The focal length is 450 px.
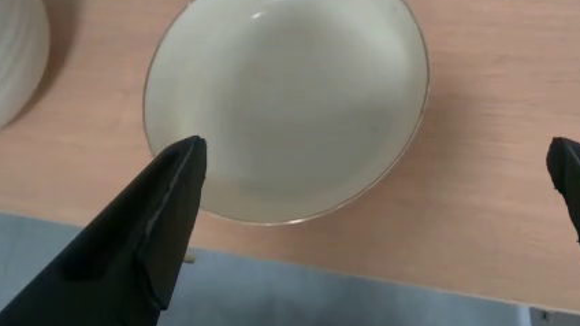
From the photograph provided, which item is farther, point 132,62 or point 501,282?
point 132,62

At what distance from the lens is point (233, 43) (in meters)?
0.251

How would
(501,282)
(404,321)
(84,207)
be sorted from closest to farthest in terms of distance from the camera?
1. (501,282)
2. (84,207)
3. (404,321)

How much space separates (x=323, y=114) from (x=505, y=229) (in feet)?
0.328

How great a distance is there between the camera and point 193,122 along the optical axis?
9.38 inches

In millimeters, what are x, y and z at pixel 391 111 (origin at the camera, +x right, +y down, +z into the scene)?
(50, -25, 215)

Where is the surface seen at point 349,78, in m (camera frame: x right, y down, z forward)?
(0.030, -0.043, 0.226)

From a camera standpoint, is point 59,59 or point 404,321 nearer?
point 59,59

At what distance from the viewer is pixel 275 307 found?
0.977 meters

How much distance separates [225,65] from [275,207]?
8.7cm

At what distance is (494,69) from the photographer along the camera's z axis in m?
0.210

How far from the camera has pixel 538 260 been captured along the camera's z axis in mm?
177

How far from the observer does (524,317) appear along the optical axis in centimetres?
82.4

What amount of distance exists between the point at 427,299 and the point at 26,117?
81.1 cm

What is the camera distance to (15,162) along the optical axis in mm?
256

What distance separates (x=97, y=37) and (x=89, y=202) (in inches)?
3.90

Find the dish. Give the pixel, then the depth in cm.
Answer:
(287,86), 23.2 cm

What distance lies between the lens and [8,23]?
0.730 ft
